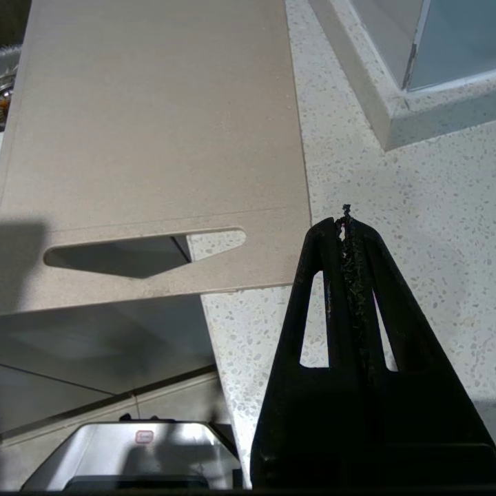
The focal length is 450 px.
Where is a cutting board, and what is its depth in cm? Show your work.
Location: (151, 150)
Opposite edges: (0, 157), (302, 157)
Size in pixels = 302 - 0 = 302 px
True size: about 25.8 cm
Distance from the camera = focal length * true size / size in pixels = 450 * 25.8 / 302 = 38.4 cm
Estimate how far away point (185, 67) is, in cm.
41.4
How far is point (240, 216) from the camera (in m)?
0.352
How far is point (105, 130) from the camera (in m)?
0.387
